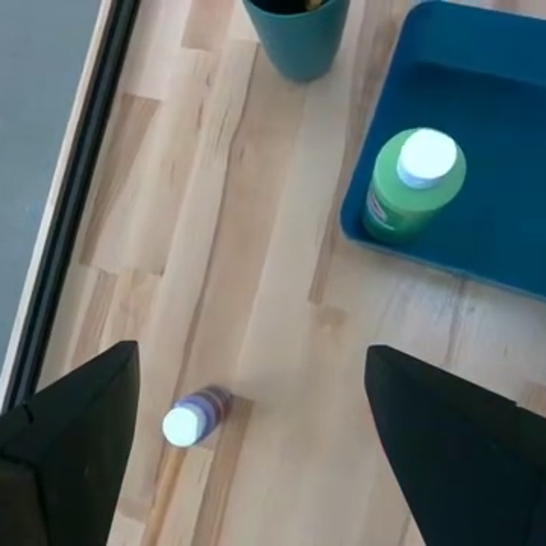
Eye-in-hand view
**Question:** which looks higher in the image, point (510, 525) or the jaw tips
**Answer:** The jaw tips.

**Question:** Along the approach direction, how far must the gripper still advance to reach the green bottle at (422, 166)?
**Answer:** Approximately 161 mm.

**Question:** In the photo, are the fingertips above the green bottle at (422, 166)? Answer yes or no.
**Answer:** No.

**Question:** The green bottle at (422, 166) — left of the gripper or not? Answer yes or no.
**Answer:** no

